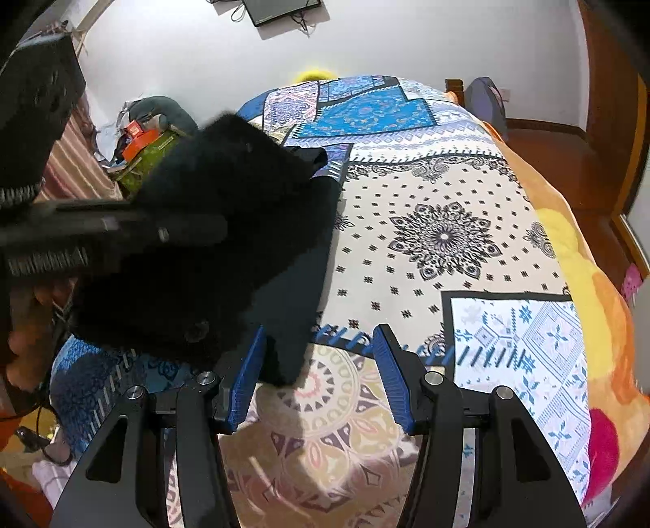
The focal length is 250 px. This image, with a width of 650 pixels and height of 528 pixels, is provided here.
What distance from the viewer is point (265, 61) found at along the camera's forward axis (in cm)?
111.6

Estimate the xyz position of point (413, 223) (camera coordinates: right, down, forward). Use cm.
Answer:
(9.4, -4.6, 23.2)

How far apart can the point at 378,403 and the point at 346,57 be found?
64.87 inches

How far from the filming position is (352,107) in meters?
0.488

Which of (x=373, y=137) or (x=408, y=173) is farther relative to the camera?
(x=373, y=137)

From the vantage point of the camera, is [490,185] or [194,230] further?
[490,185]

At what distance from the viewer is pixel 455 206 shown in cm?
22.8

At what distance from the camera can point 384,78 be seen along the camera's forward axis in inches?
21.10

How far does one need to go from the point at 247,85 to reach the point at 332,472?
1.790 m

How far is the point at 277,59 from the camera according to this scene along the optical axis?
1.112m

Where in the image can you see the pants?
(233, 228)

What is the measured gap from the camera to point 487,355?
5.07 inches

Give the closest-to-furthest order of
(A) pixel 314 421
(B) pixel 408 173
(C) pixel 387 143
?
(A) pixel 314 421, (B) pixel 408 173, (C) pixel 387 143

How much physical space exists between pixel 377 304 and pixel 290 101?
70.7cm

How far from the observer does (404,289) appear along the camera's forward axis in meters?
0.178

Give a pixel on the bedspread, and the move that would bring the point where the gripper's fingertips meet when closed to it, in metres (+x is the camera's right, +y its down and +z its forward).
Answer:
[443, 236], offset (0.115, -0.067, 0.081)

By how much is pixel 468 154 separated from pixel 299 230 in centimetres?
25.6

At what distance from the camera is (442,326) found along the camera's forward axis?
15.0cm

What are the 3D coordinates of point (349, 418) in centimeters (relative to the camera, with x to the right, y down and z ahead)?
(1.7, 7.7, 11.2)
